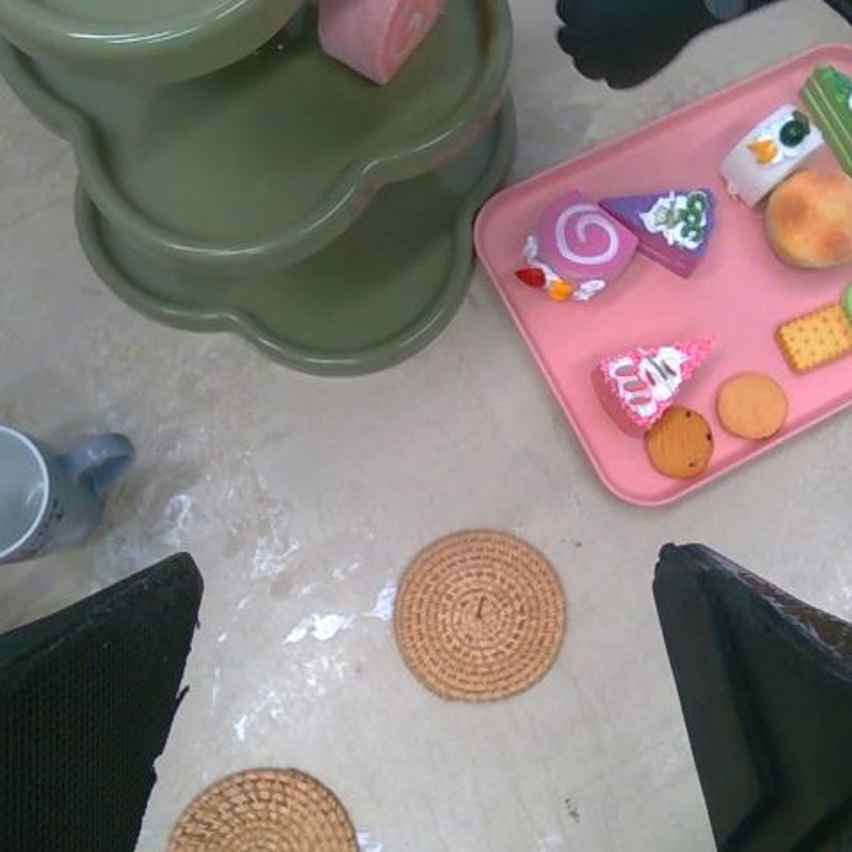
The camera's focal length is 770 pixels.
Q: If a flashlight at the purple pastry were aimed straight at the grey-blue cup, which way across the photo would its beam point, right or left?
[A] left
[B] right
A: A
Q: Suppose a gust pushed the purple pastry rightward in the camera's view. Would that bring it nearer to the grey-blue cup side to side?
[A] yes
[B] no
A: B
